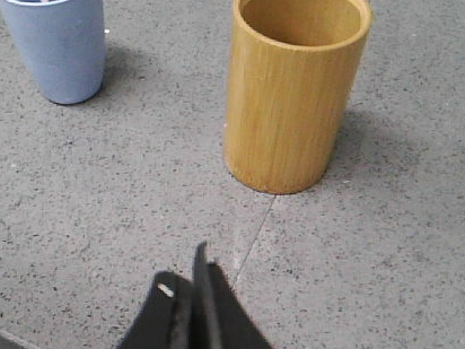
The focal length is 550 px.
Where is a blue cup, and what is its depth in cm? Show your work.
Location: (59, 34)
Opposite edges: (15, 41), (102, 8)
Apparent size = √((102 − 15)² + (41 − 8)²) = 93 px
Actual size ≈ 7.0 cm
Distance from the camera = focal length × actual size / apparent size = 550 × 7.0 / 93 = 41.4 cm
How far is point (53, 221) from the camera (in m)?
0.39
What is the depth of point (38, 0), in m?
0.45
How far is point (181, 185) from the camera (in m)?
0.41
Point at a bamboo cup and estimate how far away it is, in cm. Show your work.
Location: (301, 25)
Opposite edges: (230, 64), (347, 100)
Apparent size = √((347 − 230)² + (100 − 64)²) = 122 px
Actual size ≈ 7.6 cm
Distance from the camera = focal length × actual size / apparent size = 550 × 7.6 / 122 = 34.3 cm
